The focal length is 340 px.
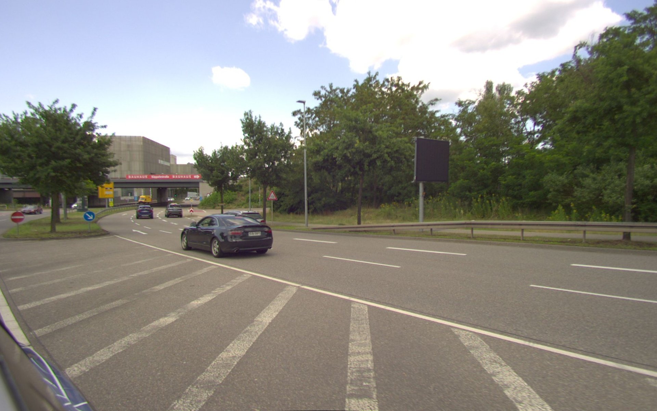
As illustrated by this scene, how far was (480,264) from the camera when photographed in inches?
357

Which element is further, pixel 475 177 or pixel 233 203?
pixel 233 203

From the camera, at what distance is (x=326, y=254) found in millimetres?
11236

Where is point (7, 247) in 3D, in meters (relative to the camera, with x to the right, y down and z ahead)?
(-13.04, 1.74, 14.09)

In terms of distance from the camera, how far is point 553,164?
1891 cm

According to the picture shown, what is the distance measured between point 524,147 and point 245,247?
19.5m

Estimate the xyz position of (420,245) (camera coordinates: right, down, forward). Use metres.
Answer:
(3.86, 1.60, 13.65)

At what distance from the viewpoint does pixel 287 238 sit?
948 cm

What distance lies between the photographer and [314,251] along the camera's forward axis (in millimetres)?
12395

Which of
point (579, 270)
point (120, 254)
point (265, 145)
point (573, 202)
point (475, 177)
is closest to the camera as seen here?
point (579, 270)

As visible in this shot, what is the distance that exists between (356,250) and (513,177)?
1447cm

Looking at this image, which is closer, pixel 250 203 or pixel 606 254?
pixel 606 254

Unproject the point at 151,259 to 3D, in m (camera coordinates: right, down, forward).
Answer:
(-5.20, 1.62, 10.34)

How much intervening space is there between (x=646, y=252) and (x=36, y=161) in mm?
26536

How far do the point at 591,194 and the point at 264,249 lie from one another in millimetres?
16142

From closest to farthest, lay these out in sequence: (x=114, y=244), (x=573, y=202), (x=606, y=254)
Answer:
(x=606, y=254) < (x=114, y=244) < (x=573, y=202)

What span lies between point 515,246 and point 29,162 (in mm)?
23555

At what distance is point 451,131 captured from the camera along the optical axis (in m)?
26.9

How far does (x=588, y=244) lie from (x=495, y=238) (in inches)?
120

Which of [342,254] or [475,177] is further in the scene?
[475,177]

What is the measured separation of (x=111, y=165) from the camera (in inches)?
787

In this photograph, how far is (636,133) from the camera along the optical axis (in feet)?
37.0

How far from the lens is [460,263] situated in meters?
9.24
